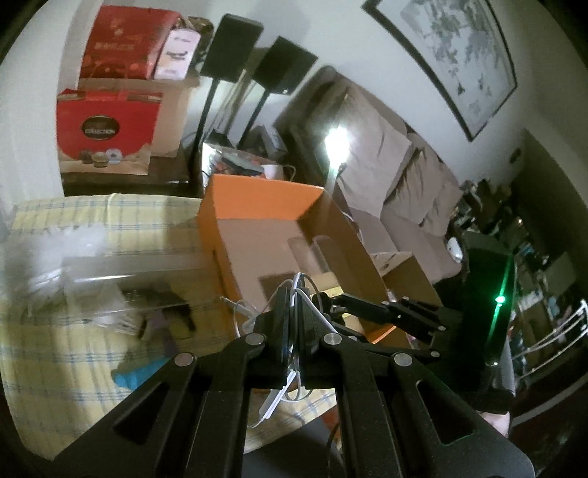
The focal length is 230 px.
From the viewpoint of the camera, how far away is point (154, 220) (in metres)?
0.307

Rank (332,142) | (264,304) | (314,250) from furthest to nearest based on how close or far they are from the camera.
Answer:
(332,142) > (314,250) > (264,304)

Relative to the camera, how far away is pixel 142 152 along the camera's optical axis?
485mm

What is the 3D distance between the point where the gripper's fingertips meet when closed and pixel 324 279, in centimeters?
21.1

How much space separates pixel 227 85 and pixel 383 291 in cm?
99.0

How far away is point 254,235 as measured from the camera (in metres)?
0.396

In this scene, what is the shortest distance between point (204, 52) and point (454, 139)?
6.323 ft

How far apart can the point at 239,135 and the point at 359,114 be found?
1.945 feet

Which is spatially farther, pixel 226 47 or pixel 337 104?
pixel 337 104

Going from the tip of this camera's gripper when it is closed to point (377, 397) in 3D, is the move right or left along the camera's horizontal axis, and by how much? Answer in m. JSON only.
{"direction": "right", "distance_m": 0.023}

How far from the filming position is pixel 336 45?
759mm

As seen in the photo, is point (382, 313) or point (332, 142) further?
point (332, 142)

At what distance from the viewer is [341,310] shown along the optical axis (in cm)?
19.5

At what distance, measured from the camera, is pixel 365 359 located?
64 mm

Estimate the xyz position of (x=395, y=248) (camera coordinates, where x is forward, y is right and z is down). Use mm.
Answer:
(1123, 549, 54)

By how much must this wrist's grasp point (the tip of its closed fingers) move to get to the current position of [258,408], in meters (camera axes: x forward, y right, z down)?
(0.090, -0.042, 0.176)

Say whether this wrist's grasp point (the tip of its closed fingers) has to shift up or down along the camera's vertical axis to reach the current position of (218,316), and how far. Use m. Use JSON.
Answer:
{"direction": "down", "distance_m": 0.069}

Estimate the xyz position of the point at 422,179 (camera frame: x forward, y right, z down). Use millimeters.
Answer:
(1274, 845, -378)

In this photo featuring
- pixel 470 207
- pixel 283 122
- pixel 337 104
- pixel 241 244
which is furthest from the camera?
pixel 470 207

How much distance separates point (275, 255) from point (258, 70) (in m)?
0.741

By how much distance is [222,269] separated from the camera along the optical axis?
256 mm

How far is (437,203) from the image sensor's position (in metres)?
1.556

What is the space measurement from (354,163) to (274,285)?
77.9 cm

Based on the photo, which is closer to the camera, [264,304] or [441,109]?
[264,304]

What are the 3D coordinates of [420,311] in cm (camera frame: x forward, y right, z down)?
(17.2, 11.4, 6.6)

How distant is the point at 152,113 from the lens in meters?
0.410

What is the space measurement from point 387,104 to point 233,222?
47.98 inches
